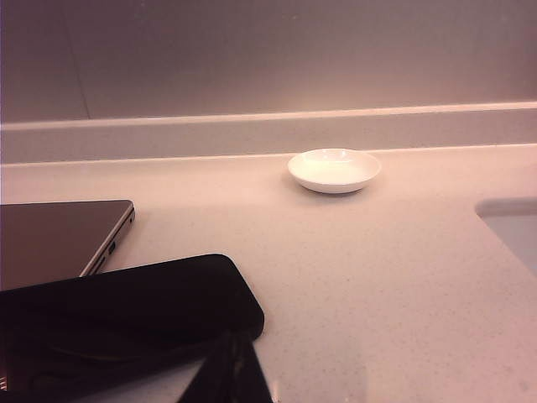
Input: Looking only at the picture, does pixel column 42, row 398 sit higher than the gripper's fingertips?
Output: no
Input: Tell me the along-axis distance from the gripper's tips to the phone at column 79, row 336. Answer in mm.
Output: 80
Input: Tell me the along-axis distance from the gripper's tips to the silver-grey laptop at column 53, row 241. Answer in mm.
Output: 180
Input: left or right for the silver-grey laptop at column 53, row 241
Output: left
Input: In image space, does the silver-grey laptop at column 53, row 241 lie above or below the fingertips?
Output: above
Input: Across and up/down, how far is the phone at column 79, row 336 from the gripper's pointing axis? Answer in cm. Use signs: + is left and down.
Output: [10.2, 9.7]
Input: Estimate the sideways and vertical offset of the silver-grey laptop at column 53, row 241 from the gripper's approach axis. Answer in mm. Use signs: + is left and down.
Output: [172, 107]
